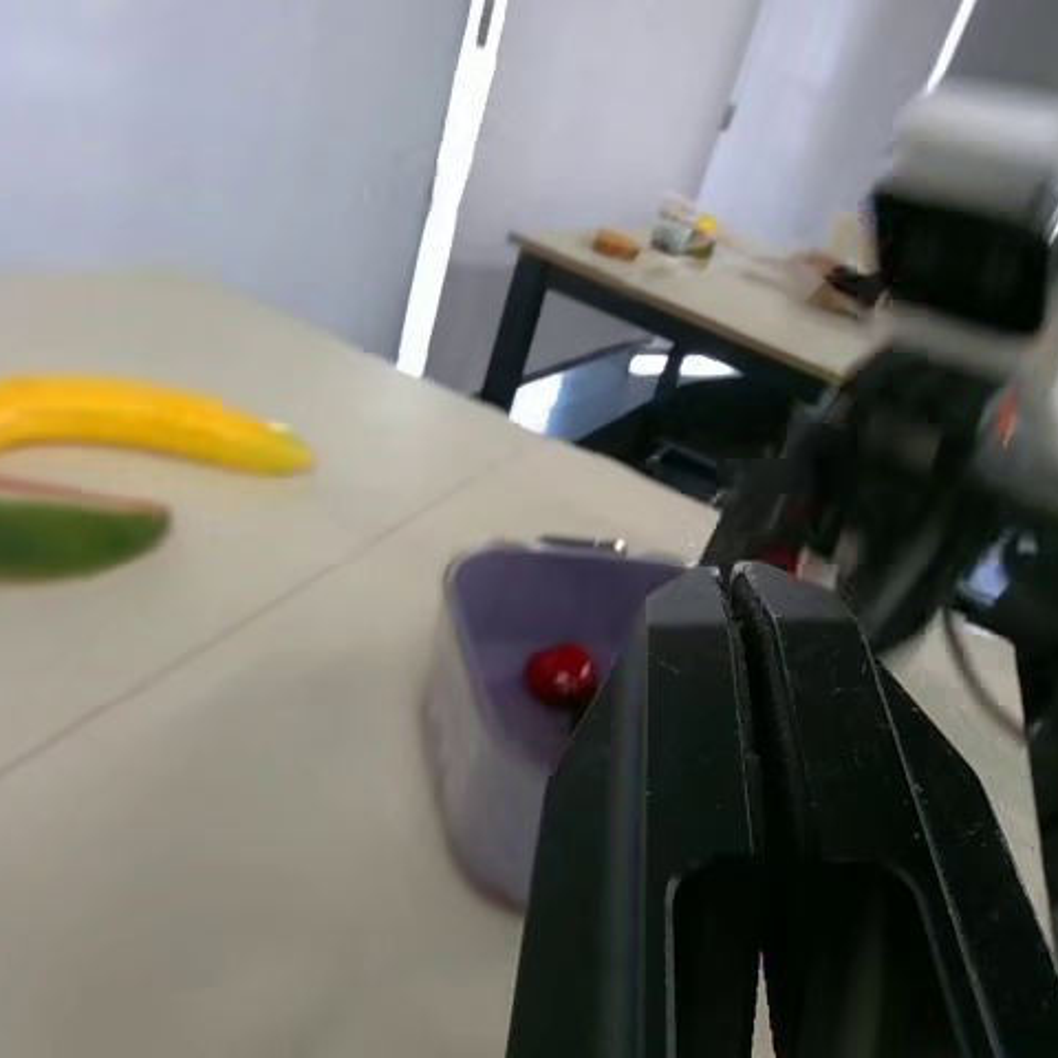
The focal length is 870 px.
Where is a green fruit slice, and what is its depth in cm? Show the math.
Position in the image: (7, 527)
Opposite edges: (55, 488), (55, 576)
Size in the image = 576 - 488 = 88 px
Real size ~ 3.9 cm
Distance = focal length * real size / size in the image = 870 * 3.9 / 88 = 38.6 cm
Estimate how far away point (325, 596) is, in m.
0.429
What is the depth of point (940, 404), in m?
0.202
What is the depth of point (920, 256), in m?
0.197
